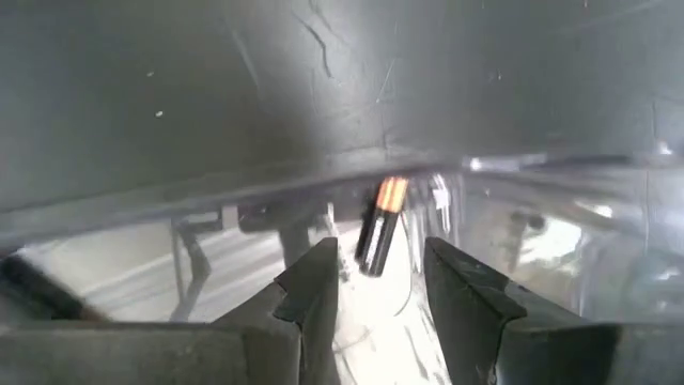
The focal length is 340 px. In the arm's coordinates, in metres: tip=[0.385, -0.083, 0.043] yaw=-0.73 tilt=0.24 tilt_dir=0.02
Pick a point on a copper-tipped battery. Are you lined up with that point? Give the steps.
Copper-tipped battery: pixel (376, 234)
Where the gripper would land: (352, 215)
Gap right in the picture ≈ 0.010 m
Gap up in the picture ≈ -0.007 m
Picture right, in the arm's axes = (cos(yaw), sin(yaw)) = (cos(-0.73), sin(-0.73)) = (0.745, -0.667)
Picture up, in the arm's axes = (-sin(yaw), cos(yaw)) = (0.667, 0.745)
Move = gap right × picture right + gap up × picture up = 0.010 × (0.745, -0.667) + (-0.007) × (0.667, 0.745) = (0.003, -0.012) m
Target = tip + move = (0.385, -0.083) + (0.003, -0.012) = (0.388, -0.095) m
Length of the move = √(0.003² + (-0.012)²) = 0.012 m
Lined up (within 0.02 m)? 0.012 < 0.02, so yes
